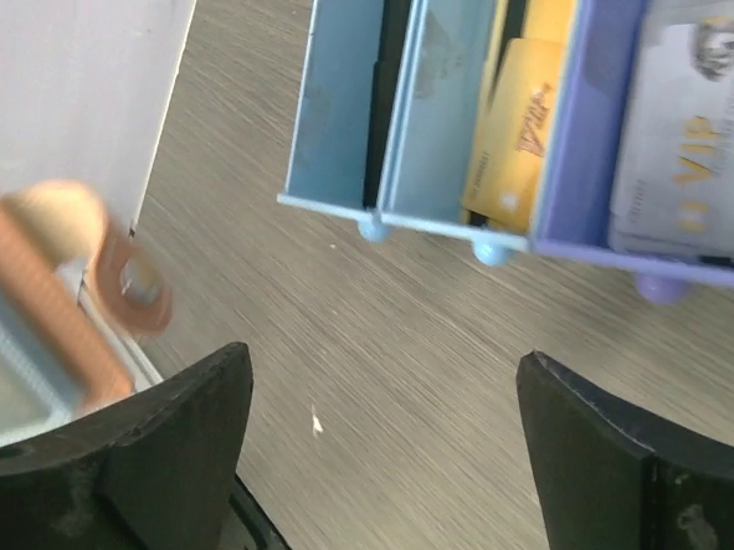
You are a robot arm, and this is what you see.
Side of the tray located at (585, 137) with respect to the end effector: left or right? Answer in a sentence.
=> Horizontally, the tray located at (585, 137) is offset from the gripper to the right.
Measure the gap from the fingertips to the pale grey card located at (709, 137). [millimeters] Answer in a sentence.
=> Measured from the fingertips, the pale grey card located at (709, 137) is 162 mm away.
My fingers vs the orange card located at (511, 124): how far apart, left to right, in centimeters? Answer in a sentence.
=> To line the gripper up with the orange card located at (511, 124), it needs to move 6.0 cm right.
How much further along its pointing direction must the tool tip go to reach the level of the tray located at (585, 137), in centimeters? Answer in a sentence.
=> The approach-axis offset between the TCP and the tray located at (585, 137) is 9.7 cm.
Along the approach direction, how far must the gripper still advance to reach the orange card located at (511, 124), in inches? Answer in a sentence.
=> Only counting the approach direction, the orange card located at (511, 124) is forward of the fingertip plane by 5.9 in.
